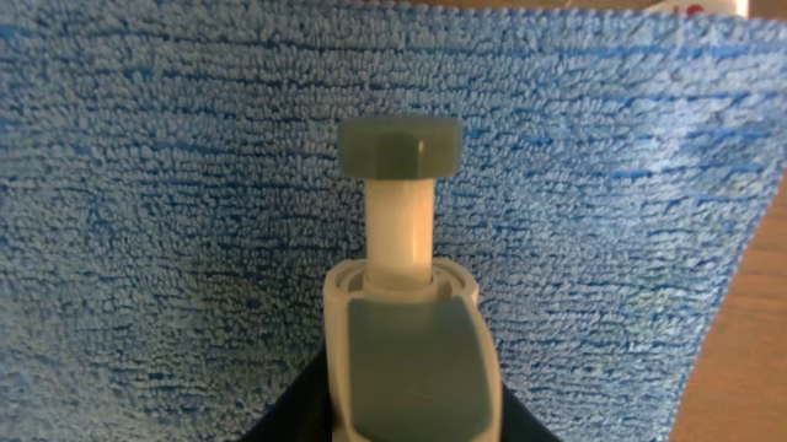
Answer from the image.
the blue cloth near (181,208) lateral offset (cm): left: 4
